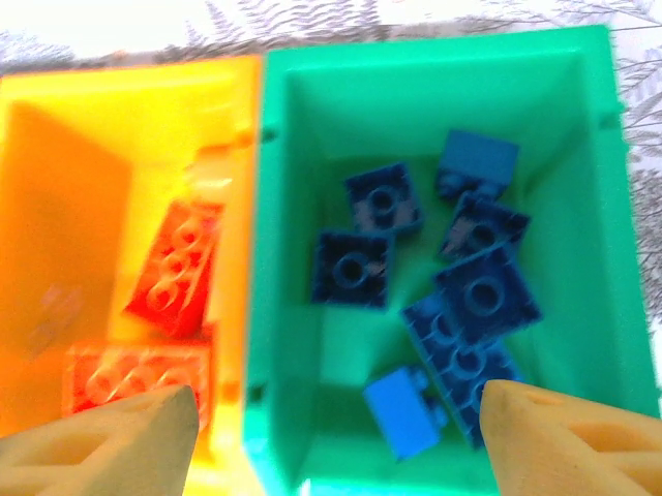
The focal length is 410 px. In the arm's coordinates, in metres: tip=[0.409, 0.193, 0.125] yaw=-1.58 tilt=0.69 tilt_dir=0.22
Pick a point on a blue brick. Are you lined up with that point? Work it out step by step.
Blue brick: pixel (410, 419)
Where the gripper would land, going straight down: (376, 370)
Gap right in the picture ≈ 0.015 m
Gap up in the picture ≈ -0.017 m
Picture right, in the arm's axes = (cos(yaw), sin(yaw)) = (cos(-1.58), sin(-1.58)) = (-0.009, -1.000)
Picture up, in the arm's axes = (-sin(yaw), cos(yaw)) = (1.000, -0.009)
Move = gap right × picture right + gap up × picture up = 0.015 × (-0.009, -1.000) + (-0.017) × (1.000, -0.009) = (-0.017, -0.015) m
Goal = tip + move = (0.409, 0.193) + (-0.017, -0.015) = (0.392, 0.178) m
Length of the move = √((-0.017)² + (-0.015)²) = 0.023 m
Lined up (within 0.02 m)? 0.023 ≥ 0.02, so no
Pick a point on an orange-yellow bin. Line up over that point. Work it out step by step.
Orange-yellow bin: pixel (99, 145)
Where the gripper would land, going straight down: (376, 370)
Gap right in the picture ≈ -0.134 m
Gap up in the picture ≈ 0.114 m
Picture right, in the arm's axes = (cos(yaw), sin(yaw)) = (cos(-1.58), sin(-1.58)) = (-0.009, -1.000)
Picture up, in the arm's axes = (-sin(yaw), cos(yaw)) = (1.000, -0.009)
Move = gap right × picture right + gap up × picture up = -0.134 × (-0.009, -1.000) + 0.114 × (1.000, -0.009) = (0.115, 0.133) m
Goal = tip + move = (0.409, 0.193) + (0.115, 0.133) = (0.524, 0.326) m
Length of the move = √(0.115² + 0.133²) = 0.176 m
Already lined up (within 0.02 m)? 0.176 ≥ 0.02, so no
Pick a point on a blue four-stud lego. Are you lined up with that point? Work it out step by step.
Blue four-stud lego: pixel (477, 162)
Where the gripper would land, going straight down: (376, 370)
Gap right in the picture ≈ 0.049 m
Gap up in the picture ≈ 0.088 m
Picture right, in the arm's axes = (cos(yaw), sin(yaw)) = (cos(-1.58), sin(-1.58)) = (-0.009, -1.000)
Picture up, in the arm's axes = (-sin(yaw), cos(yaw)) = (1.000, -0.009)
Move = gap right × picture right + gap up × picture up = 0.049 × (-0.009, -1.000) + 0.088 × (1.000, -0.009) = (0.088, -0.050) m
Goal = tip + move = (0.409, 0.193) + (0.088, -0.050) = (0.497, 0.143) m
Length of the move = √(0.088² + (-0.050)²) = 0.101 m
Lined up (within 0.02 m)? 0.101 ≥ 0.02, so no
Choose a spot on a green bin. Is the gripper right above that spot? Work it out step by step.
Green bin: pixel (355, 109)
Where the gripper would land, going straight down: (376, 370)
Gap right in the picture ≈ 0.000 m
Gap up in the picture ≈ 0.107 m
Picture right, in the arm's axes = (cos(yaw), sin(yaw)) = (cos(-1.58), sin(-1.58)) = (-0.009, -1.000)
Picture up, in the arm's axes = (-sin(yaw), cos(yaw)) = (1.000, -0.009)
Move = gap right × picture right + gap up × picture up = 0.000 × (-0.009, -1.000) + 0.107 × (1.000, -0.009) = (0.107, -0.001) m
Goal = tip + move = (0.409, 0.193) + (0.107, -0.001) = (0.516, 0.192) m
Length of the move = √(0.107² + (-0.001)²) = 0.107 m
Lined up (within 0.02 m)? 0.107 ≥ 0.02, so no
